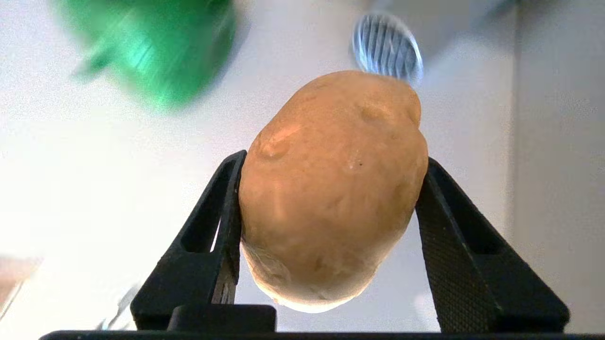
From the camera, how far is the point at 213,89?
21.7cm

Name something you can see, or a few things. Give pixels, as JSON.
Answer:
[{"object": "potato", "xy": [330, 188]}]

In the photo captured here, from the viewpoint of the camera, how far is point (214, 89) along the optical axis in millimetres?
216

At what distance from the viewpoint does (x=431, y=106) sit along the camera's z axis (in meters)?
0.223

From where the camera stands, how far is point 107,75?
0.679 ft
